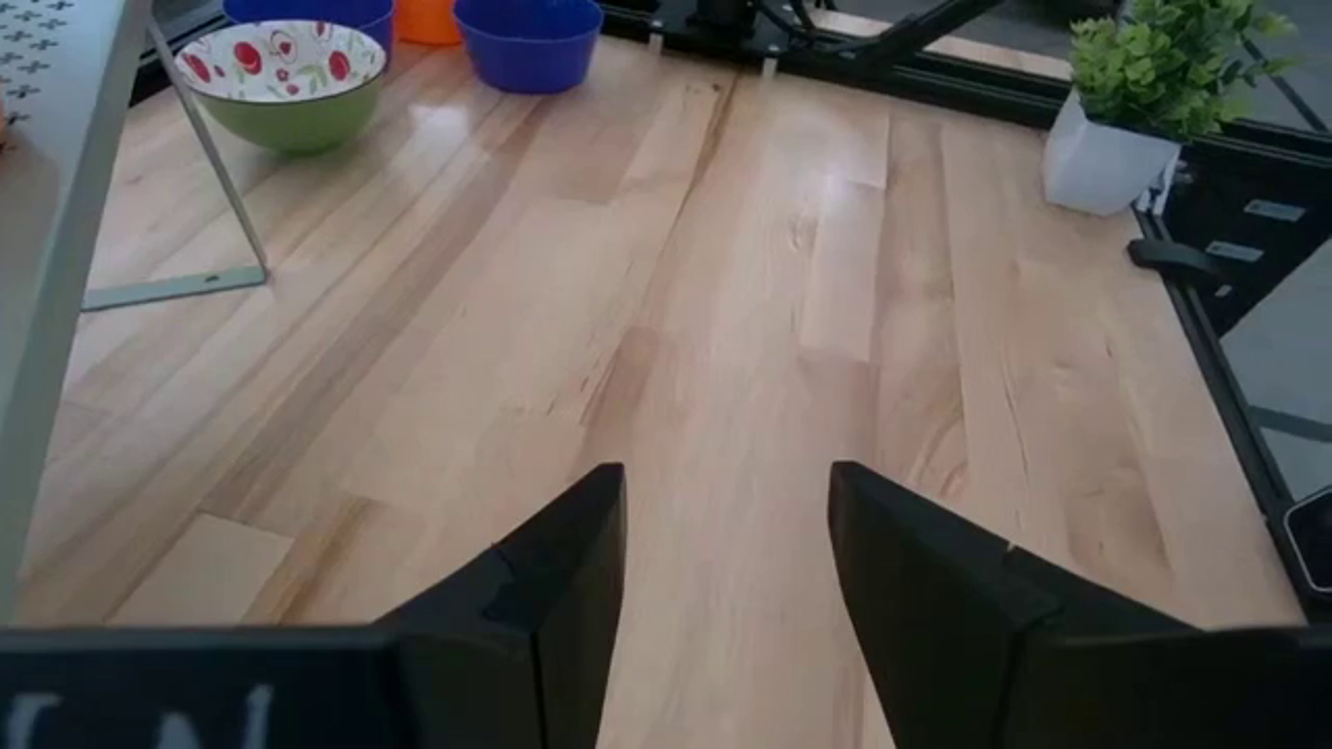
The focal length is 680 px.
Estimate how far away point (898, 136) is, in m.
0.577
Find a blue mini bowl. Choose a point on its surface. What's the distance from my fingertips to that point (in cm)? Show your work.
Where the fingertips would meet: at (734, 500), depth ≈ 11.0 cm
Blue mini bowl: at (544, 65), depth ≈ 52.9 cm
Forward = object depth − fingertip depth = 52.9 − 11.0 = 41.9 cm
Right of the fingertips ≈ -11.1 cm
Down from the fingertips ≈ -26.9 cm
Distance = √(forward² + right² + down²) = √(41.9² + (-11.1)² + (-26.9)²) = 51.0 cm
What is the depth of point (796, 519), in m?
0.309
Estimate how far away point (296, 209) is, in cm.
41.6
